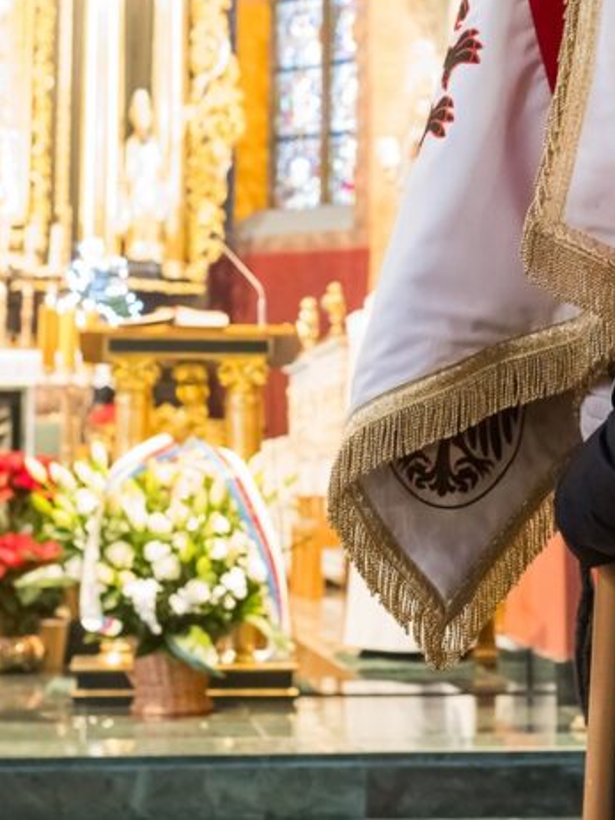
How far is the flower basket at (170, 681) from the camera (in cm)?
531.2
